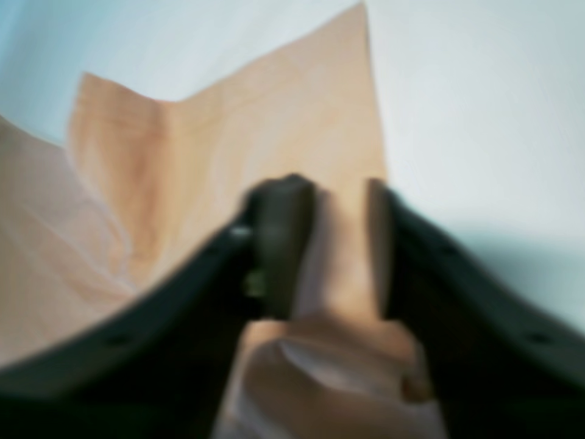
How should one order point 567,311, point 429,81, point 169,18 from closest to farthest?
point 567,311, point 429,81, point 169,18

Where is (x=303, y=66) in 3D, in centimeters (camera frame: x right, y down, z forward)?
(0.6, -7.8, 17.0)

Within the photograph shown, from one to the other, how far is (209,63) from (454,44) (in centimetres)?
14.6

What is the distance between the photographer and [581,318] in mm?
90

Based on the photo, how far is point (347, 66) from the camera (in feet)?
0.511

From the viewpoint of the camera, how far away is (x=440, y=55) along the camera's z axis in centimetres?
13.0

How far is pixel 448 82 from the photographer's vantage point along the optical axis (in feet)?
0.415

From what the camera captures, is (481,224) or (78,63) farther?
(78,63)

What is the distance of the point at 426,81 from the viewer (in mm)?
132

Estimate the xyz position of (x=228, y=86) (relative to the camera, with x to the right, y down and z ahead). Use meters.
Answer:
(-0.034, -0.073, 0.189)

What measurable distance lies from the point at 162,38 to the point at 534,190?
254 millimetres

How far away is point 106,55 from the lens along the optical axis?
11.30 inches

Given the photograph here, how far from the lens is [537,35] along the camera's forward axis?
0.363 ft

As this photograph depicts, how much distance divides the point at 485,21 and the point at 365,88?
0.053 m

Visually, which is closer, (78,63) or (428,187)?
(428,187)

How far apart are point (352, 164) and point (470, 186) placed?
0.146ft

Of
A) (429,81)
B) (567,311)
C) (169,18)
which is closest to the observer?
(567,311)

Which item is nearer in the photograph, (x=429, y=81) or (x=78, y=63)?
(x=429, y=81)

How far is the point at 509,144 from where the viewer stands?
110 millimetres

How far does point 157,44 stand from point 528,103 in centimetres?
24.2

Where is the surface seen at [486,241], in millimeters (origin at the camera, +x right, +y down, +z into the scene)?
(67, 8, 109)

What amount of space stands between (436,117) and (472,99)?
0.014m

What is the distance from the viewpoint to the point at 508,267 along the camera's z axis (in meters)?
0.104
